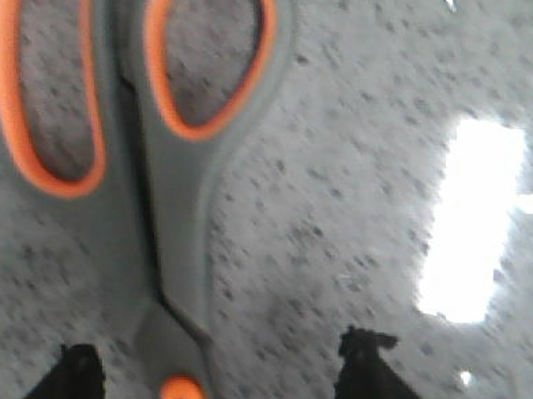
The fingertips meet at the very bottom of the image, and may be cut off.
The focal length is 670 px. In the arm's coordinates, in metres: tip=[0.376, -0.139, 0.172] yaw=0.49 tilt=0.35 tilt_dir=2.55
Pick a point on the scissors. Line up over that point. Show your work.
Scissors: pixel (136, 214)
Going straight down, the gripper lands at: (250, 325)
Gap right in the image: about -0.028 m
Gap up in the image: about 0.028 m
Image right, in the arm's axes = (cos(yaw), sin(yaw)) = (cos(0.49), sin(0.49)) = (0.882, 0.471)
Image up, in the arm's axes = (-sin(yaw), cos(yaw)) = (-0.471, 0.882)
Move = gap right * image right + gap up * image up = -0.028 * (0.882, 0.471) + 0.028 * (-0.471, 0.882) = (-0.038, 0.012) m
Target = tip + move = (0.376, -0.139) + (-0.038, 0.012) = (0.338, -0.127) m
Distance to move = sqrt((-0.038)^2 + 0.012^2) = 0.040 m
Already lined up (within 0.02 m)? 0.040 >= 0.02, so no
